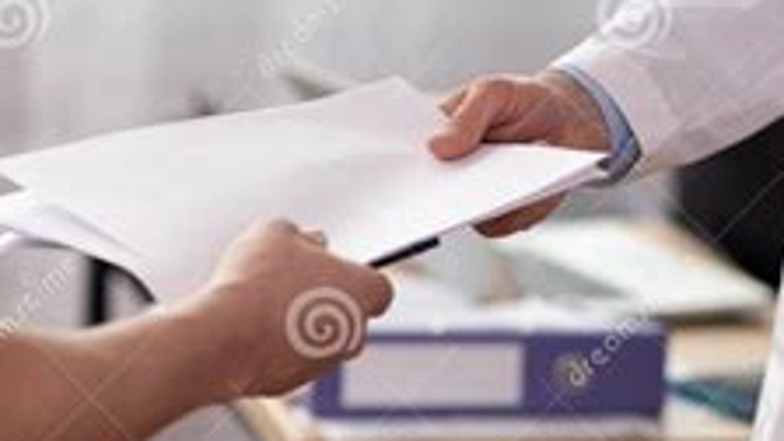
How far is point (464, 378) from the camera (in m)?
2.209
